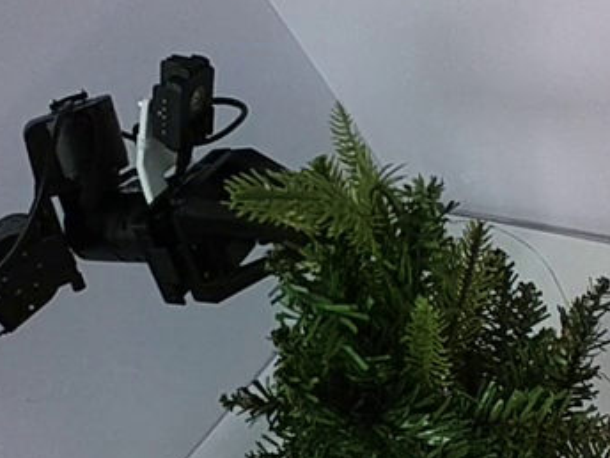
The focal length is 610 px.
Depth reading at the surface at x=350, y=361? Answer: 218 millimeters
What's the range from the camera to the surface at x=378, y=125? Answer: 835 millimeters
In this image, which is closer: the surface at x=206, y=137 or the surface at x=259, y=368? Answer: the surface at x=206, y=137
For this image, determine the depth of the surface at x=383, y=135. Answer: 846 millimeters
Is the surface at x=282, y=34 less than 400 millimeters away from where the picture was taken? Answer: no
Can you estimate how far the surface at x=594, y=267 is from the surface at x=259, y=368? Answer: 464 millimeters
